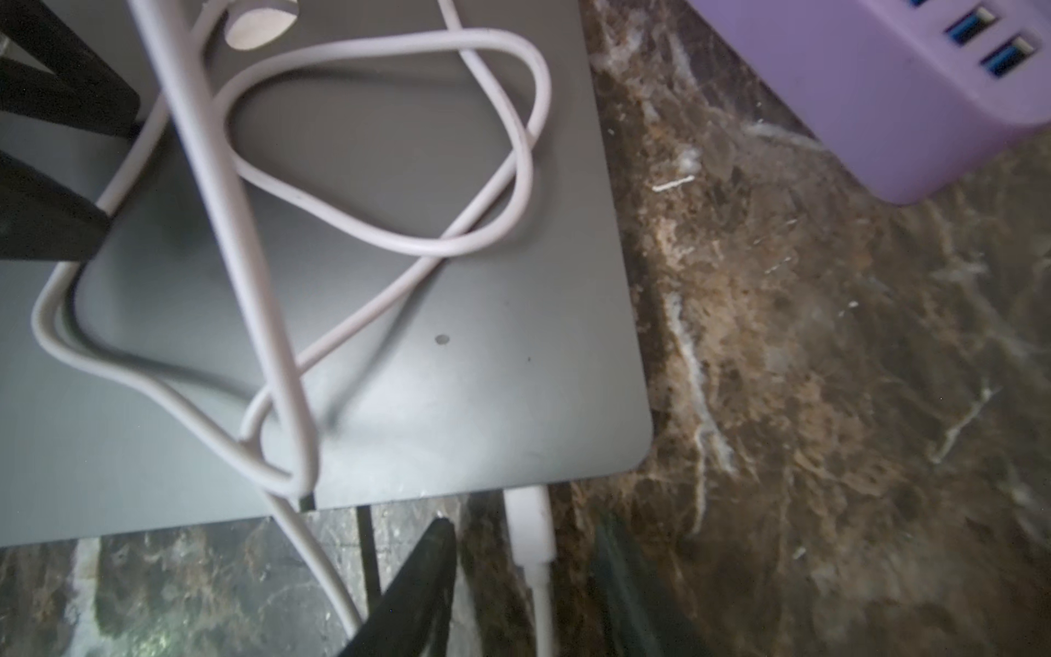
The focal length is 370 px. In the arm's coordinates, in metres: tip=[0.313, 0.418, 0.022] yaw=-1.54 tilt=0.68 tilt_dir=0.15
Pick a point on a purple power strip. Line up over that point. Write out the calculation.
Purple power strip: pixel (917, 83)
Going straight down, the gripper lands at: (526, 535)
Offset right in the image ≈ 0.089 m
Offset up in the image ≈ 0.096 m
Image right, in the arm's axes = (cos(yaw), sin(yaw)) = (cos(-1.54), sin(-1.54)) = (0.031, -1.000)
Image up, in the arm's axes = (-sin(yaw), cos(yaw)) = (1.000, 0.031)
Move = offset right · image right + offset up · image up = 0.089 · (0.031, -1.000) + 0.096 · (1.000, 0.031) = (0.099, -0.086) m
Target = tip + move = (0.313, 0.418) + (0.099, -0.086) = (0.412, 0.332) m
Length of the move = √(0.099² + (-0.086)²) = 0.131 m
Lined up before the move (within 0.02 m)? 0.131 ≥ 0.02, so no
